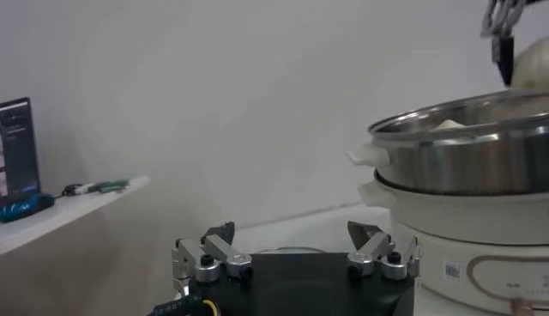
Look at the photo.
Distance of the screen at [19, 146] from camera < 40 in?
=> Yes.
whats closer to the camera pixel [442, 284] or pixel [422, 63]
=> Pixel [442, 284] is nearer the lens.
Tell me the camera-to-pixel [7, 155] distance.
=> Maybe 26.3 in.
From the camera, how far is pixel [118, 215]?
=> That's 31.6 in.
